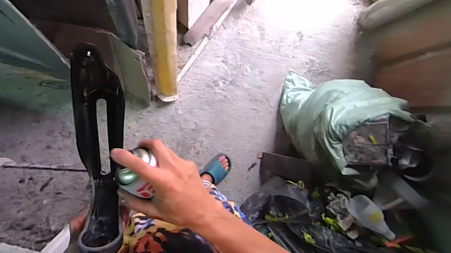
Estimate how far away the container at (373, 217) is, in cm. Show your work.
Endpoints: (351, 198), (392, 240)
Real span ≈ 21.4 cm
Apparent span = sqrt((392 - 351)^2 + (240 - 198)^2) = 59 px
Focal length ≈ 260 px
Depth = focal length * real span / apparent span = 260 * 21.4 / 59 = 94.3 cm
